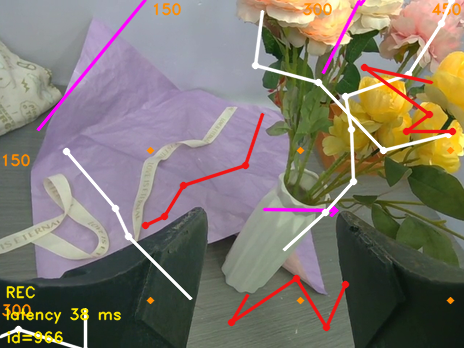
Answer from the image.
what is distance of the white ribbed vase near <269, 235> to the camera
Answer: 16.3 in
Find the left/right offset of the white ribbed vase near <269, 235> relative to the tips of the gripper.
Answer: left 0.2 in
